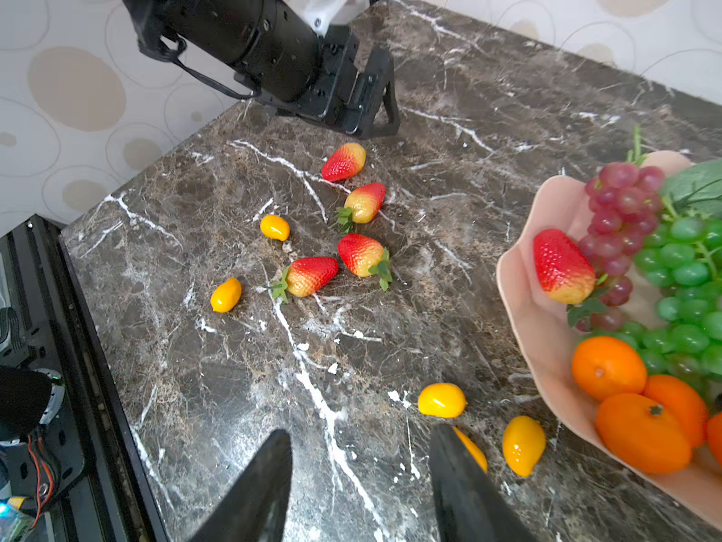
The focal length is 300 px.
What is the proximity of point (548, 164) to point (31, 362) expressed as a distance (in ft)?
2.08

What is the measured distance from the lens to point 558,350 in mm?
250

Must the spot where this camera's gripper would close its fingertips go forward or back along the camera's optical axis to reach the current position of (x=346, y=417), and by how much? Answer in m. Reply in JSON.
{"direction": "forward", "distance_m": 0.184}

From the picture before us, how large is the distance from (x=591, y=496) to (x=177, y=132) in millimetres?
715

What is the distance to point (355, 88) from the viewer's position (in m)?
0.25

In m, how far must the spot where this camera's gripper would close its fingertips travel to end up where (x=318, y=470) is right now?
0.21

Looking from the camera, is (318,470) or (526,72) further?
(526,72)

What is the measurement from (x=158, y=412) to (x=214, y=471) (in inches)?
3.46

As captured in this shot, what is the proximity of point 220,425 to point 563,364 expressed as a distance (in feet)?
1.02

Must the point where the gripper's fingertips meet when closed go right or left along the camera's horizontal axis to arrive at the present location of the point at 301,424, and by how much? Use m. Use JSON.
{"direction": "left", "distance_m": 0.054}

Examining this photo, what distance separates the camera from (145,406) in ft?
1.04

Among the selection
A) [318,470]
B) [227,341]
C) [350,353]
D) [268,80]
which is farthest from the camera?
[227,341]

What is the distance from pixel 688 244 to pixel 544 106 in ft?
0.81

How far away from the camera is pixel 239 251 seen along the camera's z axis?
0.38 m

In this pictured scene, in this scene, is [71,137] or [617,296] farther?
[71,137]

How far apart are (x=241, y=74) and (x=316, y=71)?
5.8 centimetres

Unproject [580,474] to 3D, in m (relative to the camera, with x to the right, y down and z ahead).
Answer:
(0.167, 0.144, 0.232)

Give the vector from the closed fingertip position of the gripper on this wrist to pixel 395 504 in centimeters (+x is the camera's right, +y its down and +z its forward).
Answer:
(2.8, 12.5, 15.0)

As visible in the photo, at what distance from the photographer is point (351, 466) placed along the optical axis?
26.1 cm

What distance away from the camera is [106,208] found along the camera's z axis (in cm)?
46.3

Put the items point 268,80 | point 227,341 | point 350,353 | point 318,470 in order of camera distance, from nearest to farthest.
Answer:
1. point 268,80
2. point 318,470
3. point 350,353
4. point 227,341

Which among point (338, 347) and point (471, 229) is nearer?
point (338, 347)

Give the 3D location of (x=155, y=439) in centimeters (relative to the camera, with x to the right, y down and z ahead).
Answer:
(-20.2, 15.6, 30.1)

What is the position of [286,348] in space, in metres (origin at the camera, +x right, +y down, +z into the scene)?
(-0.077, 0.075, 0.316)

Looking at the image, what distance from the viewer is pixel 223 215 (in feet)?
1.35

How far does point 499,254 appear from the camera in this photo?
1.048ft

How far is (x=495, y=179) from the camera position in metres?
0.36
